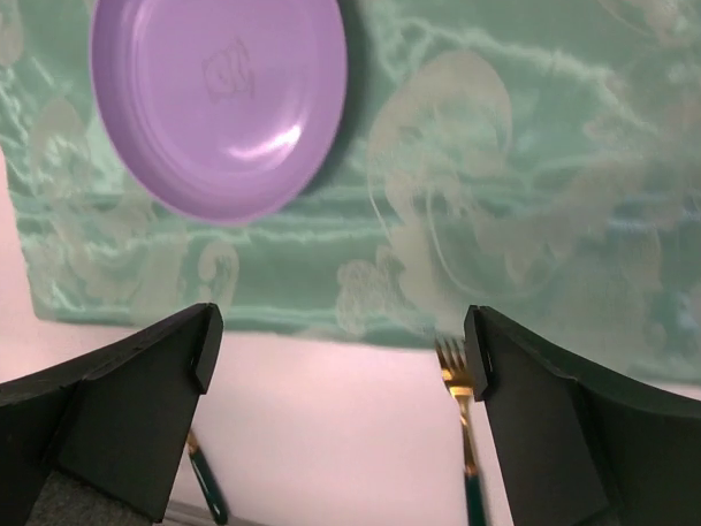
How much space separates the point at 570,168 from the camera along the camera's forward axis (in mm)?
244

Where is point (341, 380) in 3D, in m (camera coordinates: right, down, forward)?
(-0.007, 0.089, 0.345)

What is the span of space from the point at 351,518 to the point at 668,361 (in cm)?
27.1

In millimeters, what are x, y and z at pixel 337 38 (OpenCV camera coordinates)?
(-8, -134, 266)

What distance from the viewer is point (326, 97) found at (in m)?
0.28

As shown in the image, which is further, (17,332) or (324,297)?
(17,332)

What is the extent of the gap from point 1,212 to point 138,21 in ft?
0.85

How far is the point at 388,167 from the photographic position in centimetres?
28.3

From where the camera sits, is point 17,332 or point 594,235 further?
point 17,332

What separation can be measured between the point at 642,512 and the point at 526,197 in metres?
0.22

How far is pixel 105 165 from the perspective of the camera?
1.212 ft

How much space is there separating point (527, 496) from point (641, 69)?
0.22 meters

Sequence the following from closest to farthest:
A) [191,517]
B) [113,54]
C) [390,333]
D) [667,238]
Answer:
[667,238] → [390,333] → [113,54] → [191,517]

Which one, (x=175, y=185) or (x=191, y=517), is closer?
(x=175, y=185)

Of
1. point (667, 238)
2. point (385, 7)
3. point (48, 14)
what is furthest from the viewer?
point (48, 14)

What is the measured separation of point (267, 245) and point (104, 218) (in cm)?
16.4

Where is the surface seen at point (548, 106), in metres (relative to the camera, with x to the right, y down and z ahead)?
(0.108, -0.085, 0.241)

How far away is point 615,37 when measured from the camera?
22.3 centimetres

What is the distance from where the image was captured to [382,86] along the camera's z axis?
0.27 meters

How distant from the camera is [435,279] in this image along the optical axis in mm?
285

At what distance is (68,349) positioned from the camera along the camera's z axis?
461mm

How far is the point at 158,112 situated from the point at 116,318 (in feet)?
0.61

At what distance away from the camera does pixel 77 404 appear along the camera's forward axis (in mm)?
81
